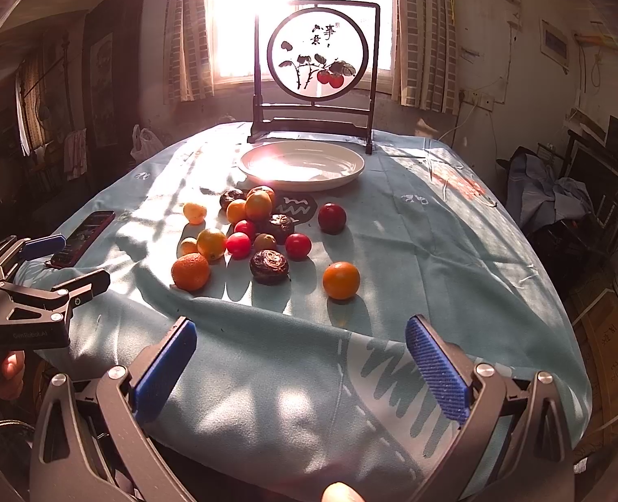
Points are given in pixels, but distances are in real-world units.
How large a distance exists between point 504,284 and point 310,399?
0.876ft

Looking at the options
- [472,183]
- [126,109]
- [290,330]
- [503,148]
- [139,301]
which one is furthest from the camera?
[126,109]

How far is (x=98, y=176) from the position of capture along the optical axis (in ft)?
4.453

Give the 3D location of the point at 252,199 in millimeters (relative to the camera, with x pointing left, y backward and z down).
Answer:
(77, -329, -70)

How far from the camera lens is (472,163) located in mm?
1141

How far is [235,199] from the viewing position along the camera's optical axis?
381 mm

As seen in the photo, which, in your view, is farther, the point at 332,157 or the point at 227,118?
the point at 227,118

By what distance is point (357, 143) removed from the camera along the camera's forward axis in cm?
69.0

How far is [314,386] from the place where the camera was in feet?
0.551

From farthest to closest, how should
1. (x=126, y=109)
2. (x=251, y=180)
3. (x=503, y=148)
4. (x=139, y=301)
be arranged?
(x=126, y=109) > (x=503, y=148) > (x=251, y=180) > (x=139, y=301)

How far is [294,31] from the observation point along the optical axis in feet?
1.673

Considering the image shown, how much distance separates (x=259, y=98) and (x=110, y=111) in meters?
1.421

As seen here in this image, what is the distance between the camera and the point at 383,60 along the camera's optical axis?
0.995m

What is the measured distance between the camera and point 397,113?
1110 mm

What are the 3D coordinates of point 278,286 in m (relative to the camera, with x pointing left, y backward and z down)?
(0.033, -0.267, 0.038)

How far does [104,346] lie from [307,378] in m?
0.193

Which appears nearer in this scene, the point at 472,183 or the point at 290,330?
the point at 290,330

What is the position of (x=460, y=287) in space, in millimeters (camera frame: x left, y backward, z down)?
(-179, -256, 43)

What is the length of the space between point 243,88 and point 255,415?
148.2 cm

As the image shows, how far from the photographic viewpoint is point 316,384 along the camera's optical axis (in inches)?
6.68

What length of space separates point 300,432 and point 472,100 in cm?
150.5

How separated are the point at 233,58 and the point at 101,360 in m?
1.512

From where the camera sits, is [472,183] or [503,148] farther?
[503,148]
